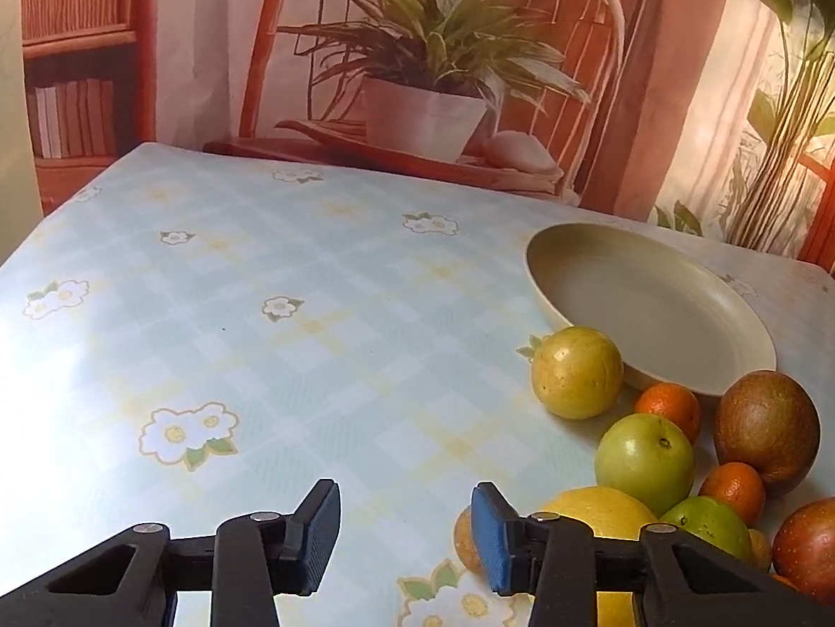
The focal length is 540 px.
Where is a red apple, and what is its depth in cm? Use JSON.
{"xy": [833, 555], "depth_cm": 16.1}
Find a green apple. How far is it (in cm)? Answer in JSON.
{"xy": [645, 462], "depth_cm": 20.7}
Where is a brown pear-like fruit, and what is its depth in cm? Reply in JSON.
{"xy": [767, 423], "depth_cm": 21.5}
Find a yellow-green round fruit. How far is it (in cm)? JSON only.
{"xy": [577, 373], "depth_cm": 24.7}
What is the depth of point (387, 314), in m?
0.319
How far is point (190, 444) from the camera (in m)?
0.226
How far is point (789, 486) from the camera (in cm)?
21.6
